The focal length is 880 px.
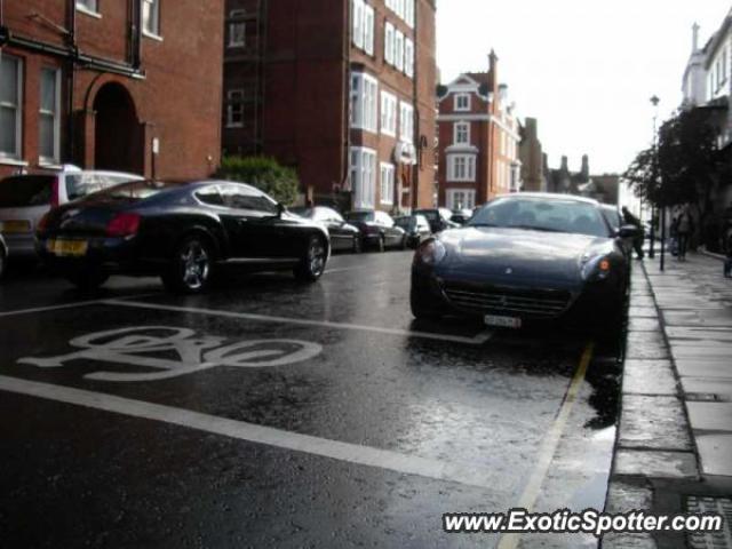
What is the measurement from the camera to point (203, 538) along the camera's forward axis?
10.9 ft

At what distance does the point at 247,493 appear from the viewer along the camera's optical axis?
12.6ft

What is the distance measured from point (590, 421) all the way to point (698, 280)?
11979mm

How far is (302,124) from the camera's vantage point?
41656 mm

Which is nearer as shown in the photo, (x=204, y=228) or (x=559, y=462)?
(x=559, y=462)

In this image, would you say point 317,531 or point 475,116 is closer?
point 317,531

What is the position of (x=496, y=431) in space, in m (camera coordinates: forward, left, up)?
(5.03, -0.75, -0.90)

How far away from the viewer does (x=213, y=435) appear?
475 centimetres

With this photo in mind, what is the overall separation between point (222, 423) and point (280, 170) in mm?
24547

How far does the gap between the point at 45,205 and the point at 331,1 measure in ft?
95.9

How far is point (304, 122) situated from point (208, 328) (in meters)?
34.0

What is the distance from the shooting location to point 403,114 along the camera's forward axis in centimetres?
4966

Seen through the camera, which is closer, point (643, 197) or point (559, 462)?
point (559, 462)

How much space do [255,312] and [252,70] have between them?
34.4 m

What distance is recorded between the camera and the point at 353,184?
138 ft

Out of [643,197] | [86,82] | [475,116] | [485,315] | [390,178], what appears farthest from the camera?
[475,116]

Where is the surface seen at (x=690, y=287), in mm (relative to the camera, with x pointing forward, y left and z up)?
(14523, -5330, -216)

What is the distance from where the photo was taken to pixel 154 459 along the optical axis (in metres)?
4.28

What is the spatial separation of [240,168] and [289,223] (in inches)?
588

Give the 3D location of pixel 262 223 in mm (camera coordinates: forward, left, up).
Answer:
(12875, 1508, 742)

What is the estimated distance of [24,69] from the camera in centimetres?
1966

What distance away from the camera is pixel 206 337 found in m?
7.94

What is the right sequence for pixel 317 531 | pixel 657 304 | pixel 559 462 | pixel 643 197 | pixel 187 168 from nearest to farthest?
pixel 317 531 < pixel 559 462 < pixel 657 304 < pixel 187 168 < pixel 643 197
